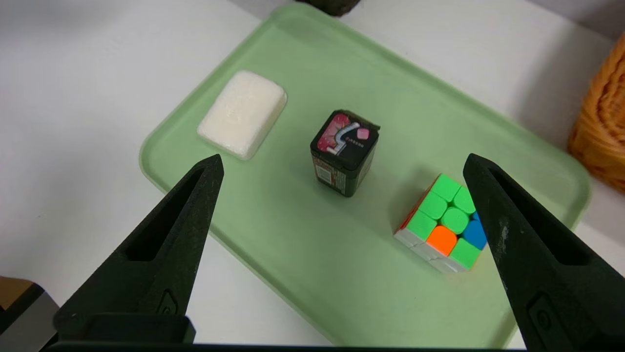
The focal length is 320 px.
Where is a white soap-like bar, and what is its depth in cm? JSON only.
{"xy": [242, 113], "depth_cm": 31.6}
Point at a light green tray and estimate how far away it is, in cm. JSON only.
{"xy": [317, 274], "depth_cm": 29.0}
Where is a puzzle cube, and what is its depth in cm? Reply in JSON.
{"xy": [444, 222], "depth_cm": 24.1}
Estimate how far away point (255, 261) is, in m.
0.298
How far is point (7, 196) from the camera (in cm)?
33.7
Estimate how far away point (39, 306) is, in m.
0.296
